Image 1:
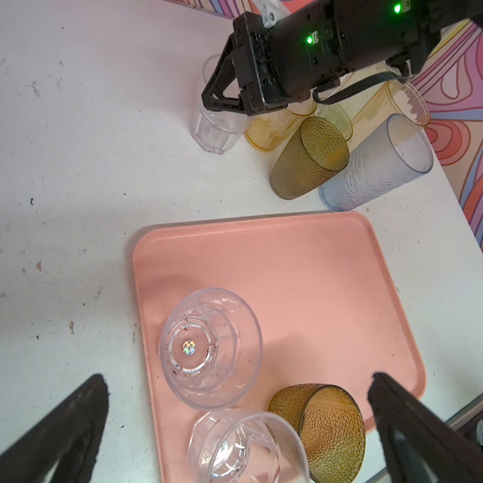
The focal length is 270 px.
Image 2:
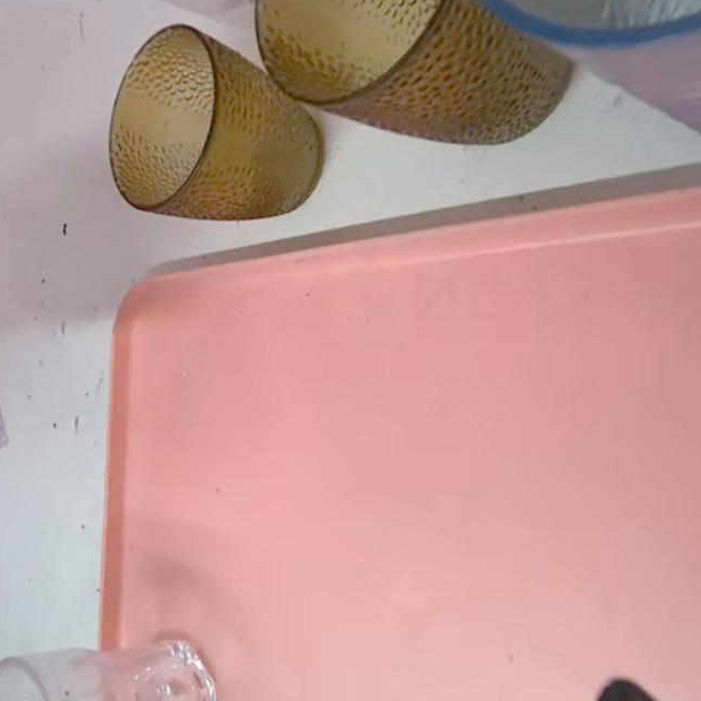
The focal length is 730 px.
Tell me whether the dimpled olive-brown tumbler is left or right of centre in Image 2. left
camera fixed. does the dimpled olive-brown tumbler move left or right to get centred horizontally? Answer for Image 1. left
